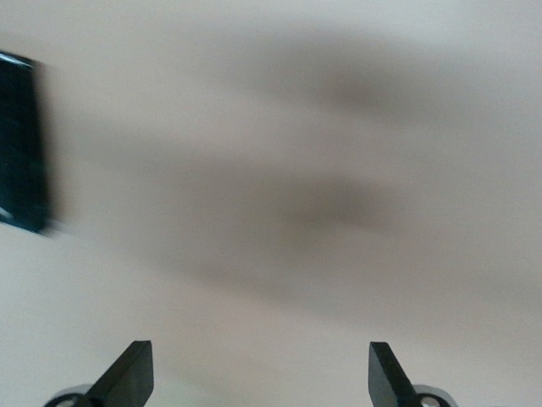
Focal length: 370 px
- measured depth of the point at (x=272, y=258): 0.316 m
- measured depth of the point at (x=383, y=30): 0.219 m
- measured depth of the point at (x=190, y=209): 0.311 m
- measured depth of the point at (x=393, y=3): 0.211 m
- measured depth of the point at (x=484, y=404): 0.343 m
